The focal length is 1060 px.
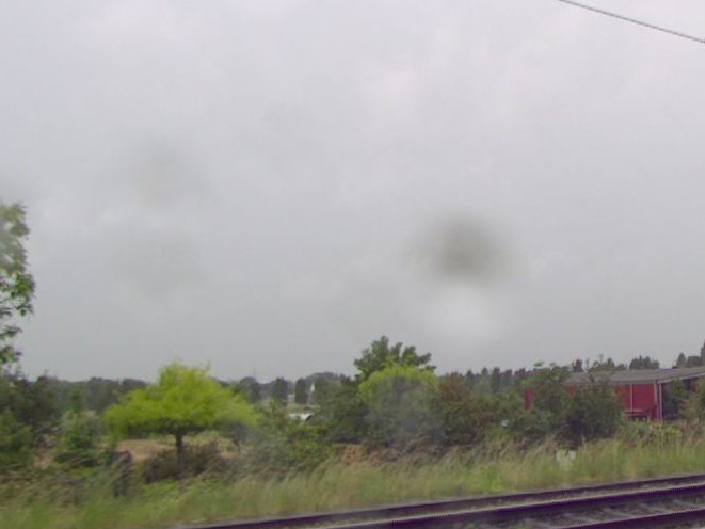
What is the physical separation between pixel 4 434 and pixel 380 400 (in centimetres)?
1935

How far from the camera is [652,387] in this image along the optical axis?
67.9m

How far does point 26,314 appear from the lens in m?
25.9

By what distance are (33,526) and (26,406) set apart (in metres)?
14.6

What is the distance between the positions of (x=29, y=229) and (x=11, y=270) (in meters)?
1.06

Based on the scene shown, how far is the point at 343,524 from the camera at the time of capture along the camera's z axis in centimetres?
1104

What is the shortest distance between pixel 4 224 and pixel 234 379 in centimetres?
628

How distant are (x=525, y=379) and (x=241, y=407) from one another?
2273cm

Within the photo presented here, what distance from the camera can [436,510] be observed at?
12754 mm

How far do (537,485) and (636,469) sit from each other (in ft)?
6.76

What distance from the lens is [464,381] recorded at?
38493 millimetres

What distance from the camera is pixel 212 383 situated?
24303mm

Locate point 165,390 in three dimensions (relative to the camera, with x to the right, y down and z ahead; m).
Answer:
(-3.93, 2.66, 23.58)

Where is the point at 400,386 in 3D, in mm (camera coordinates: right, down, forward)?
(1791, 4184, 37544)

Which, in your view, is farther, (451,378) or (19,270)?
(451,378)

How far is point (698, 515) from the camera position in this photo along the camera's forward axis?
11.7 metres

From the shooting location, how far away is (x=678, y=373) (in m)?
66.1

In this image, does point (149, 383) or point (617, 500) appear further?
point (149, 383)

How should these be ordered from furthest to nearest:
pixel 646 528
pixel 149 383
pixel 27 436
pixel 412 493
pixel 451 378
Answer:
1. pixel 451 378
2. pixel 149 383
3. pixel 27 436
4. pixel 412 493
5. pixel 646 528

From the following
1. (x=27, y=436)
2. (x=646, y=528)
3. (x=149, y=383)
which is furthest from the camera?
(x=149, y=383)

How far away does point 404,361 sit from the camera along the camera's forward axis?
41176 mm

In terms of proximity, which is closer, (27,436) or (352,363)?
(27,436)

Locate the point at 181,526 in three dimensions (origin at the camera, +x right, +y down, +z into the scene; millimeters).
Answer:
(-1876, 2845, 12097)
